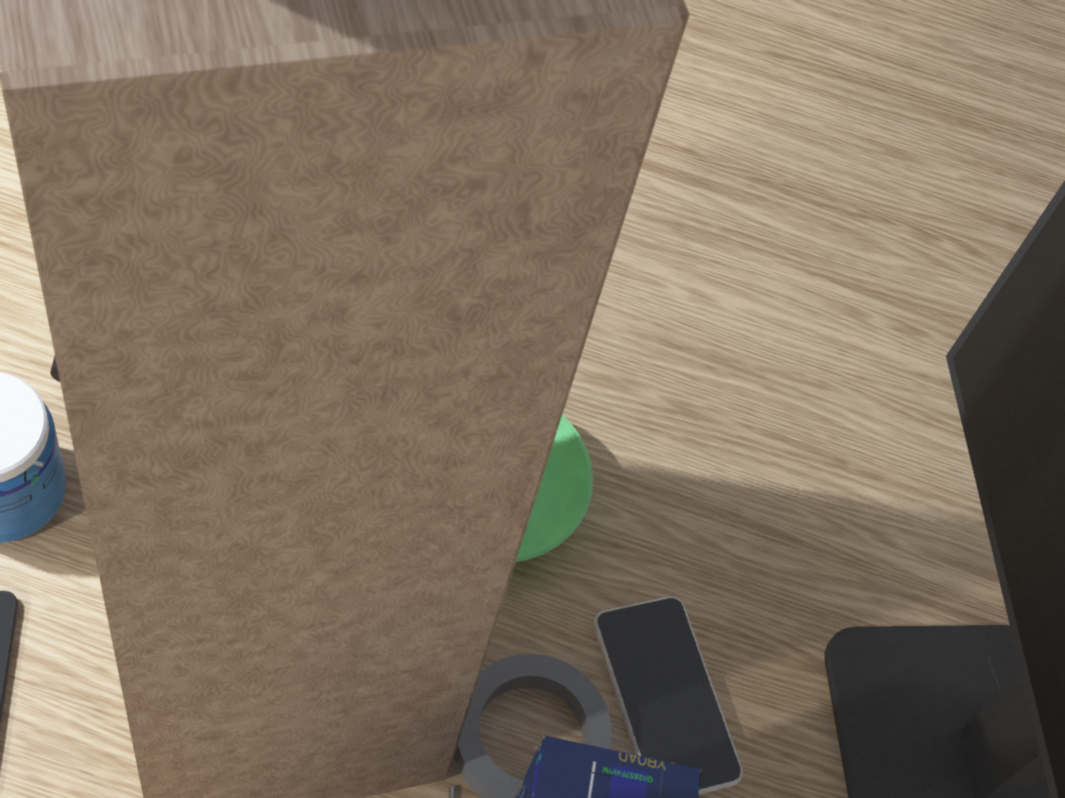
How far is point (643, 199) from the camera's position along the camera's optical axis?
1400 millimetres

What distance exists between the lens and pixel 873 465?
1.29 metres

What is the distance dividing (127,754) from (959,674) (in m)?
0.60

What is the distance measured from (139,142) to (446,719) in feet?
1.97

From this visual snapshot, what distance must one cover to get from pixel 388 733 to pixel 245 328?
484 mm

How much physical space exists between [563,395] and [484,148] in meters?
0.18

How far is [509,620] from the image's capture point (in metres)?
1.18

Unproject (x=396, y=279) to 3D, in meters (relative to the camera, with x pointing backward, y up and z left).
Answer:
(-0.567, 0.042, 0.048)

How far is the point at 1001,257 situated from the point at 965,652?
391 mm

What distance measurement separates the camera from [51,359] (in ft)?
4.05

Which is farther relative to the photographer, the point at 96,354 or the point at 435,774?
the point at 435,774

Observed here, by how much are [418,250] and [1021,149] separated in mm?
1075

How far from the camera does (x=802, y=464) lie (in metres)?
1.28

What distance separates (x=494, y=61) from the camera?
18.93 inches

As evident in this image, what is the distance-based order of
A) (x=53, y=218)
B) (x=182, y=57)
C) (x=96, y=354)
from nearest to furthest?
1. (x=182, y=57)
2. (x=53, y=218)
3. (x=96, y=354)

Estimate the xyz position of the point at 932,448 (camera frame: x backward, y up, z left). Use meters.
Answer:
(-1.311, -0.040, -0.324)

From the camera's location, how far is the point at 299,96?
471 mm

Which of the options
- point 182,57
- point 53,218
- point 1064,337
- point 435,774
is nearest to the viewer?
point 182,57

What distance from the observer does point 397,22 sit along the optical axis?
1.548 ft

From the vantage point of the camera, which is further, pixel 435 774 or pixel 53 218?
pixel 435 774

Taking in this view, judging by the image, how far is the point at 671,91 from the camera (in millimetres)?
1469

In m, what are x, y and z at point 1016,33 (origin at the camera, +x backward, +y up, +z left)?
(-1.573, 0.356, -0.470)
